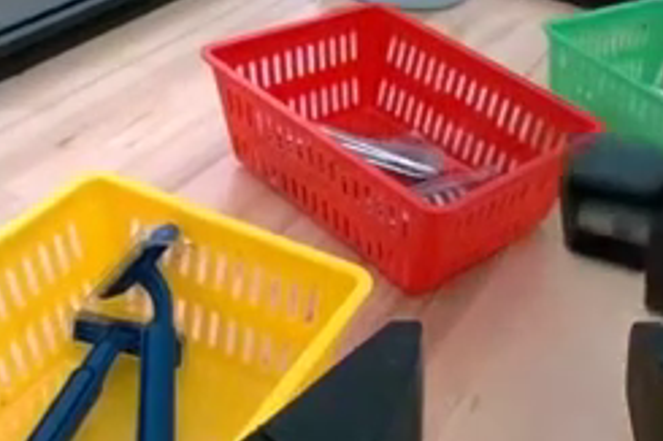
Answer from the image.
Q1. Measure the width of the red bin from the image.
A1. 6.4 inches

